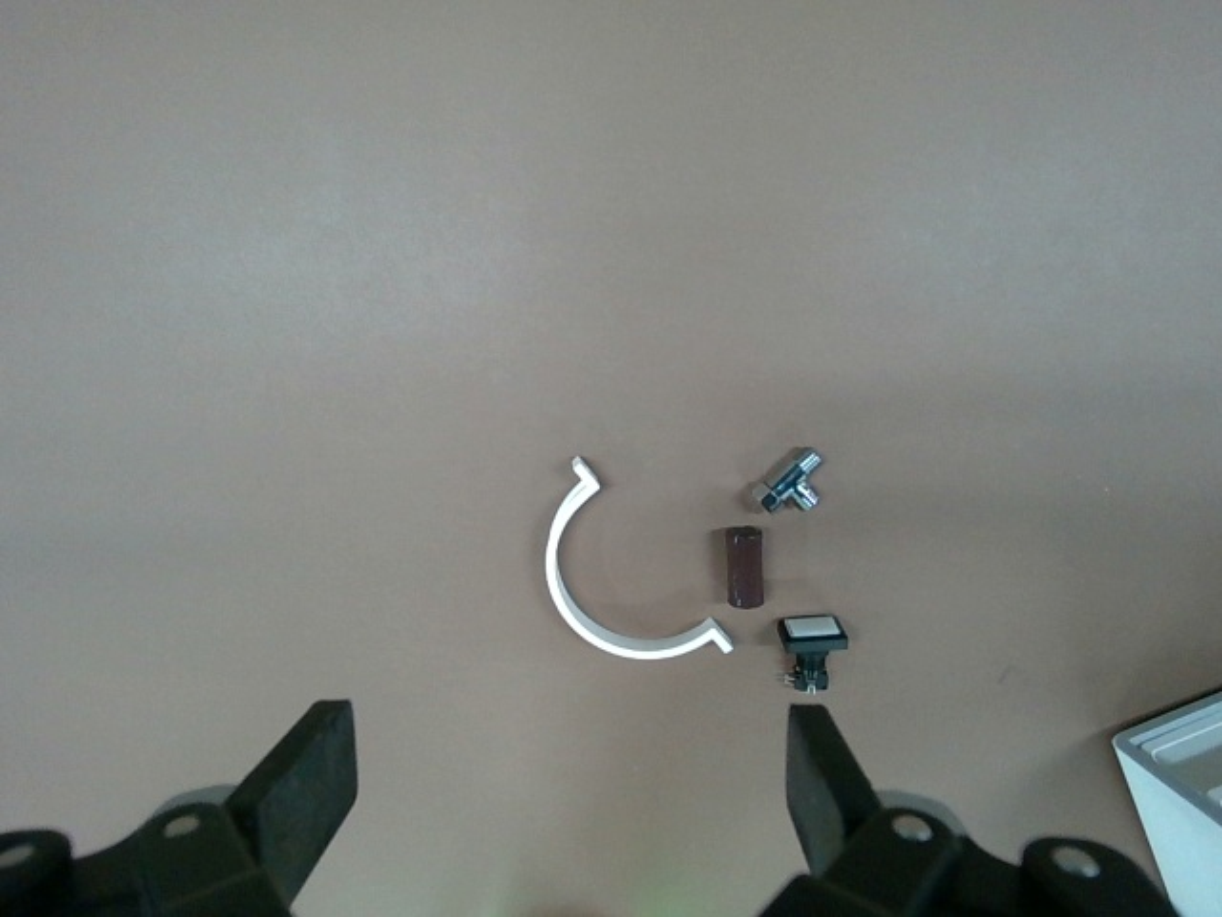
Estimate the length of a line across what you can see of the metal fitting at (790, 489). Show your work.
True size ≈ 5.6 cm
Edges: (769, 511), (820, 459)
Size in the image = √((820 - 769)² + (511 - 459)²) = 73 px
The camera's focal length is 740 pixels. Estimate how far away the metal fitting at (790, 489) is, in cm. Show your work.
Depth = focal length · true size / size in the image = 740 · 5.6 / 73 = 56.8 cm
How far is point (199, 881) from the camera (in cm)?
9.1
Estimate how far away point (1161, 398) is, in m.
0.588
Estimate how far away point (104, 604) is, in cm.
60.9
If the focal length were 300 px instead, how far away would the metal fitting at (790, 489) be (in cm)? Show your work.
Depth = focal length · true size / size in the image = 300 · 5.6 / 73 = 23.0 cm
